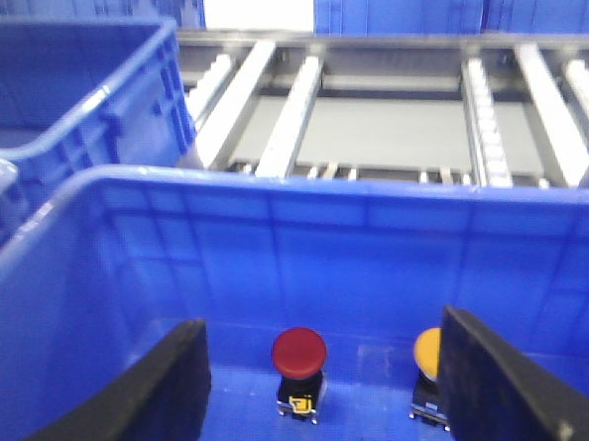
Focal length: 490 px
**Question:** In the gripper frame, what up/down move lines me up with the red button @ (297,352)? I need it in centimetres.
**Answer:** down 13.5

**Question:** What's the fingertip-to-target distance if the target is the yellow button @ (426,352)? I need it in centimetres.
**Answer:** 23.0

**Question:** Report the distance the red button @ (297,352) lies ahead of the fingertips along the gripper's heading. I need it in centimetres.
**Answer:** 18.5

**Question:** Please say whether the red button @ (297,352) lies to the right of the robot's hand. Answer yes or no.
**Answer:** No

